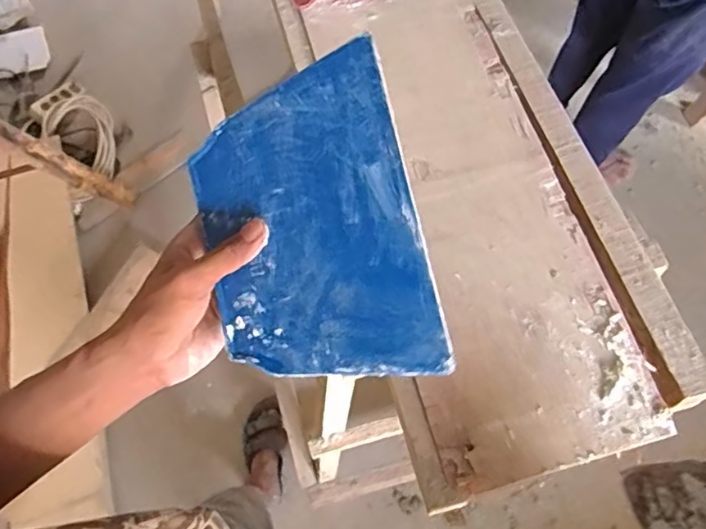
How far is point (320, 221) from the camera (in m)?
0.389
